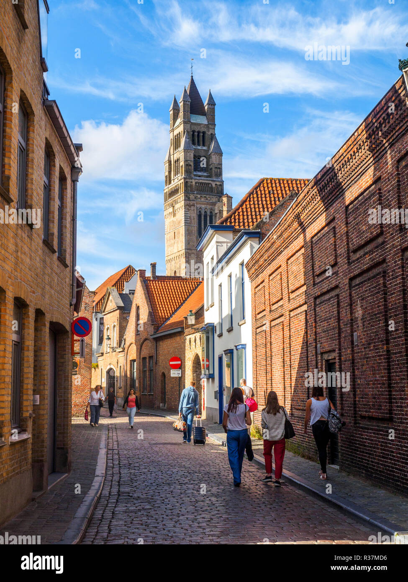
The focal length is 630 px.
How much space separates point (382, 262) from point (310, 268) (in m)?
4.41

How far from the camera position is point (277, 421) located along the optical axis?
11133mm

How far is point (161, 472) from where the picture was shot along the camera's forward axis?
12414 mm

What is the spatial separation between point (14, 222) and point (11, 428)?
2688mm

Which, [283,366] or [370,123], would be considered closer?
[370,123]

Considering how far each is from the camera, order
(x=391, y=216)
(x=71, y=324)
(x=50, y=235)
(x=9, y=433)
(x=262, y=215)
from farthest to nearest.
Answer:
1. (x=262, y=215)
2. (x=71, y=324)
3. (x=50, y=235)
4. (x=391, y=216)
5. (x=9, y=433)

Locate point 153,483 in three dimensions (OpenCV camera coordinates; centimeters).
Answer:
(-88, 337, 1105)

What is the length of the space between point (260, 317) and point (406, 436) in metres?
11.9

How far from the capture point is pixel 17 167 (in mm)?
8594

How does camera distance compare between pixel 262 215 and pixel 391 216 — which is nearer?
pixel 391 216

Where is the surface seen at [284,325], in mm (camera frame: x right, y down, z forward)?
(2181, 921, 17078)

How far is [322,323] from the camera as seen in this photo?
13406mm

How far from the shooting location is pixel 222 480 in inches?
446

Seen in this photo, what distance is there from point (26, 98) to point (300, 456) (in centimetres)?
998

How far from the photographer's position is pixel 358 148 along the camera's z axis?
10531 millimetres

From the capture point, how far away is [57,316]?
37.6 feet

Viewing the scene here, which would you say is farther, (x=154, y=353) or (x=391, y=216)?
(x=154, y=353)

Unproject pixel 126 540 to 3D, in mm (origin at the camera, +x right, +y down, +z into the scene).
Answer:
(-843, 2717, 6883)

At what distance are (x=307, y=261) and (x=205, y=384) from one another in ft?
54.4

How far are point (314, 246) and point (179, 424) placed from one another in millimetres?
7416

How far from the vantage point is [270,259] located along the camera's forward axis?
1875 centimetres

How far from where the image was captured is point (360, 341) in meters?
11.1

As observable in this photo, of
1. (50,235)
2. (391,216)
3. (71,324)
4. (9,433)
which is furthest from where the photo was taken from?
(71,324)
